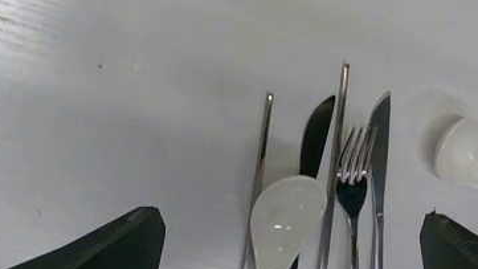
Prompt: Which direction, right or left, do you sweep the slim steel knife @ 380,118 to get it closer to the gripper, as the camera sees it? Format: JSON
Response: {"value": "left"}

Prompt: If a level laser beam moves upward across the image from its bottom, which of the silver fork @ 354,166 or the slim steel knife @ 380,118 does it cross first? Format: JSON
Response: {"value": "the silver fork"}

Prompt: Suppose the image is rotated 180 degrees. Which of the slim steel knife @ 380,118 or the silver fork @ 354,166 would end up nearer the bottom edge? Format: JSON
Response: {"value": "the slim steel knife"}

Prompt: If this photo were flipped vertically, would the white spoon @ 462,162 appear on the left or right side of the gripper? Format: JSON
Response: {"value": "right"}

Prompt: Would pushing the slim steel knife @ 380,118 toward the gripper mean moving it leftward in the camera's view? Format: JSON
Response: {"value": "yes"}

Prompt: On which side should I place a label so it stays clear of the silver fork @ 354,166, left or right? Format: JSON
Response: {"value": "left"}

